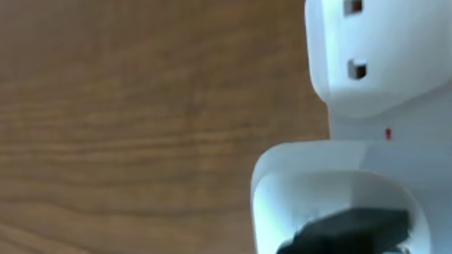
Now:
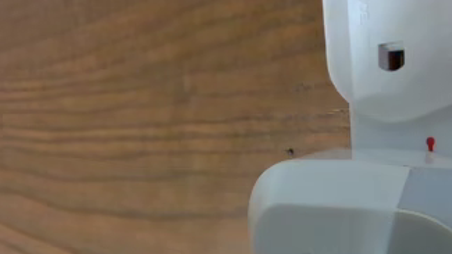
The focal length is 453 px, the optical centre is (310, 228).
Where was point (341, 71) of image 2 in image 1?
[320, 80]
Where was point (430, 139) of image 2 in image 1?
[388, 130]
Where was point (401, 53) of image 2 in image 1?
[364, 66]
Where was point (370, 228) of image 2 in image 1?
[340, 184]
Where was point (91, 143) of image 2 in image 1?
[111, 152]
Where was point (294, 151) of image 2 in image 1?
hidden
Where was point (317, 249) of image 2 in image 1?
[303, 204]
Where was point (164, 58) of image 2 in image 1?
[179, 79]
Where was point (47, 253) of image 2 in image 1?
[66, 253]
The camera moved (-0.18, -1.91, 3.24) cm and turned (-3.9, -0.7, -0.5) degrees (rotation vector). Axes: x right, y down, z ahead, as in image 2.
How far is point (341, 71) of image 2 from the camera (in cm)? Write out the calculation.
Same point in image 1: (320, 80)
Lens distortion: small
With the camera's turn undone = (320, 80) rotated by (3.9, 0.7, 0.5) degrees = (327, 45)
Shift in y = 45 - 71 = -26 px
Pixels from centre = 45 - 228 = -183 px
Depth = (focal length × move down - pixels from centre × move ahead) / shift = (453 × (-1.91) - (-183) × 3.24) / (-26) = (-865.23 - (-592.92)) / (-26) = -272.31 / (-26) = 10.5 cm
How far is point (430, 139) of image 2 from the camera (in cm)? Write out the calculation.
Same point in image 1: (388, 130)
Lens distortion: small
With the camera's turn undone = (388, 130) rotated by (3.9, 0.7, 0.5) degrees = (396, 98)
Shift in y = 98 - 139 = -41 px
Pixels from centre = 98 - 228 = -130 px
Depth = (focal length × move down - pixels from centre × move ahead) / shift = (453 × (-1.91) - (-130) × 3.24) / (-41) = (-865.23 - (-421.2)) / (-41) = -444.03 / (-41) = 10.8 cm
